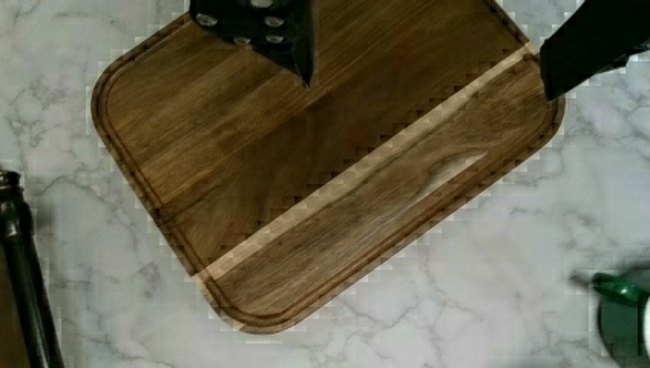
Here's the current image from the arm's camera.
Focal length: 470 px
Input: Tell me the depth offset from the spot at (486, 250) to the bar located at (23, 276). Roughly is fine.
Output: -72mm
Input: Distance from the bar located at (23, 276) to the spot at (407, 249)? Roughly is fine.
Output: 319mm
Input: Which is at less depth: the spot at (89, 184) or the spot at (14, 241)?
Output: the spot at (14, 241)
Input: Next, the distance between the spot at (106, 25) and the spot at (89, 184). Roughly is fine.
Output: 170mm
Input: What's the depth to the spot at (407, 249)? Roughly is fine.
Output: 442mm
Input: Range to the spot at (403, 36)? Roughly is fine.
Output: 473mm
